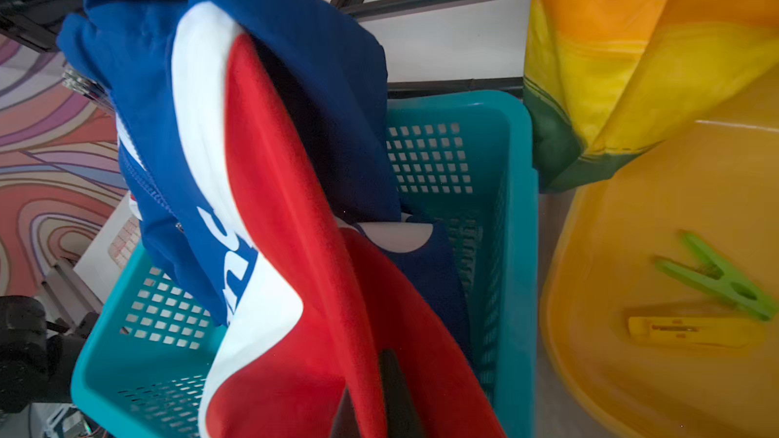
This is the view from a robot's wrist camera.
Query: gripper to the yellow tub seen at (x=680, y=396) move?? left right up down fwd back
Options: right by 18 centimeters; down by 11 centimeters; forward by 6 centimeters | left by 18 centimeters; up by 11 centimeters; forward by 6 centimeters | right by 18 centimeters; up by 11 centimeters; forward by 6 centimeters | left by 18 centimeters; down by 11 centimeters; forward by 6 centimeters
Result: right by 18 centimeters; down by 11 centimeters; forward by 6 centimeters
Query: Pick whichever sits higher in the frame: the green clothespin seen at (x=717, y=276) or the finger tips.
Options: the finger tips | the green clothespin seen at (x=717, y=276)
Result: the green clothespin seen at (x=717, y=276)
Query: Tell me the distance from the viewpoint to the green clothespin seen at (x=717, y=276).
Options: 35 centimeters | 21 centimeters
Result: 21 centimeters
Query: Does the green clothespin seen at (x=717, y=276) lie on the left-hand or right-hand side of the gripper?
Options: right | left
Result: right
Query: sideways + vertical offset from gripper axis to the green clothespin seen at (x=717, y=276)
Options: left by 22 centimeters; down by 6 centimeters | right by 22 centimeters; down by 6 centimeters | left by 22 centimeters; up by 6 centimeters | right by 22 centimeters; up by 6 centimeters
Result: right by 22 centimeters; down by 6 centimeters
